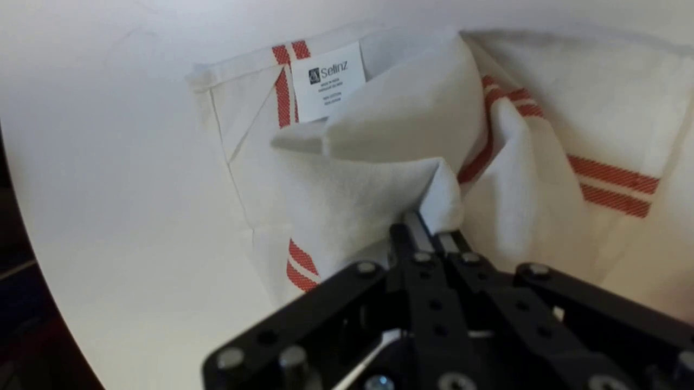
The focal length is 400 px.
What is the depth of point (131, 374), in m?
0.421
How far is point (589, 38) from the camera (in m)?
0.225
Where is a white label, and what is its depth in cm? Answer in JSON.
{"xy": [328, 81], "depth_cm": 26.7}
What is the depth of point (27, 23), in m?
0.319
